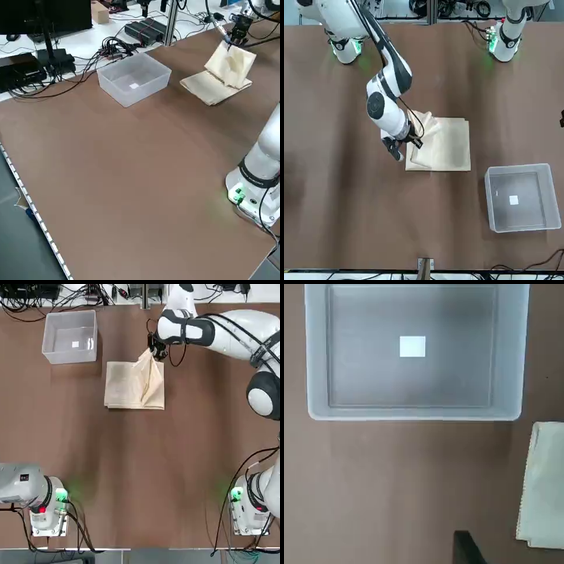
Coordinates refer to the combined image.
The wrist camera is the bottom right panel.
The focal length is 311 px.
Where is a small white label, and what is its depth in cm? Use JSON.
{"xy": [412, 346], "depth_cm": 55.5}
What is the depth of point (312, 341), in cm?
47.3
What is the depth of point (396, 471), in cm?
58.4
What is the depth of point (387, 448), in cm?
57.9
